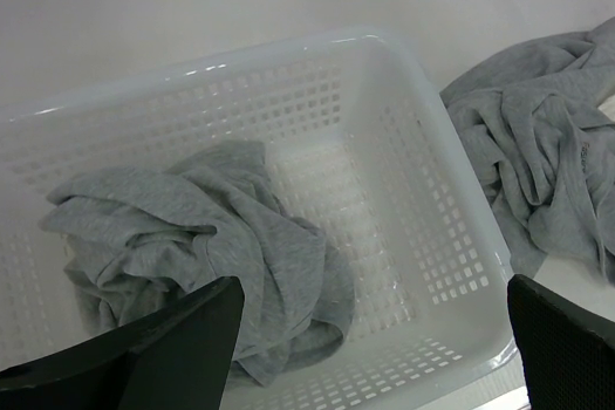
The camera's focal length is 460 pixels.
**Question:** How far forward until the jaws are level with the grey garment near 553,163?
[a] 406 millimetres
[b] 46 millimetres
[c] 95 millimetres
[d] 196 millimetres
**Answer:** d

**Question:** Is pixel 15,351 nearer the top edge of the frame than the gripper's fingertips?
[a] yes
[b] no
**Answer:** b

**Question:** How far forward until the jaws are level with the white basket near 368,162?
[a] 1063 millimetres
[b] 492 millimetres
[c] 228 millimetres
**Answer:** c

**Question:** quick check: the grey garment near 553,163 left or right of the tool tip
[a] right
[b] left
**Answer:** a

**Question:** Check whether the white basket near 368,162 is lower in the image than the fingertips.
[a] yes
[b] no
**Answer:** b

